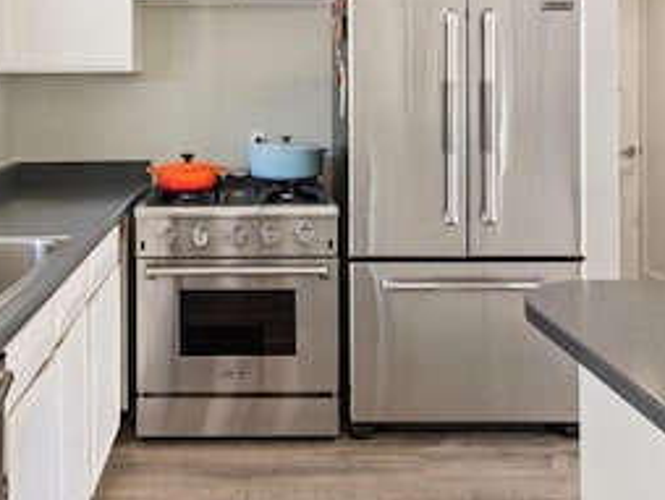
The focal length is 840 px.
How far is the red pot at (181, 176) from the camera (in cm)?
319.6
